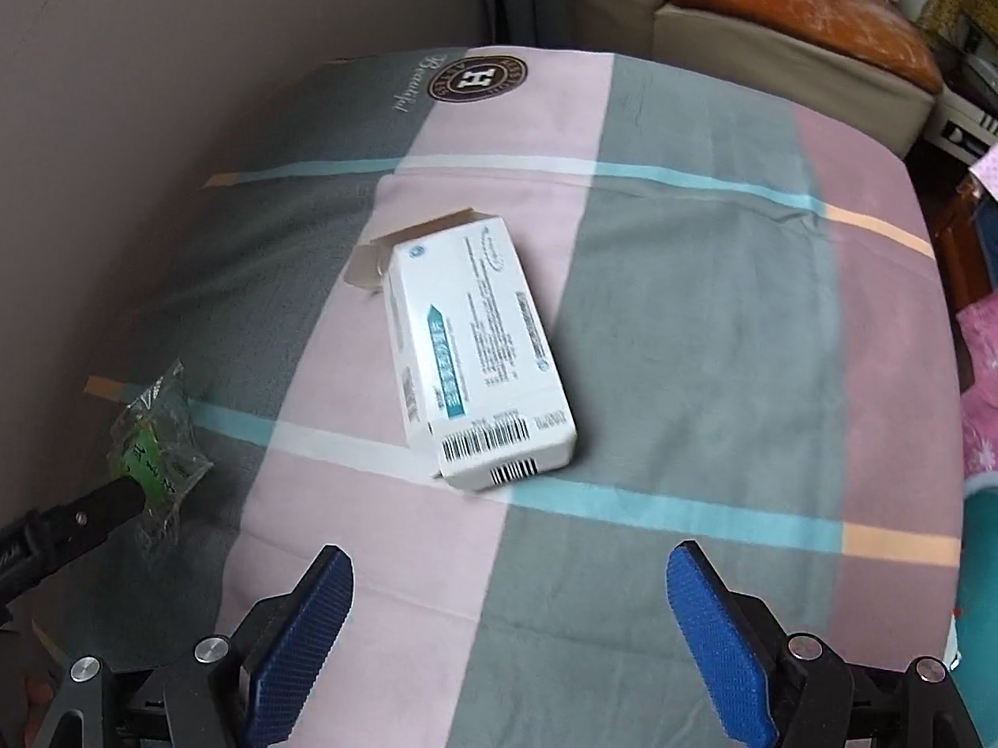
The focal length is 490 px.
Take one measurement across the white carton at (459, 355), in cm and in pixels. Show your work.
Real size ≈ 7.6 cm
Edges: (396, 378), (542, 326)
Size in pixels = sqrt((542 - 396)^2 + (378 - 326)^2) = 155 px
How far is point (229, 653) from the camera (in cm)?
7.1
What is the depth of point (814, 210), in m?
0.25
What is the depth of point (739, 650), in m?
0.08
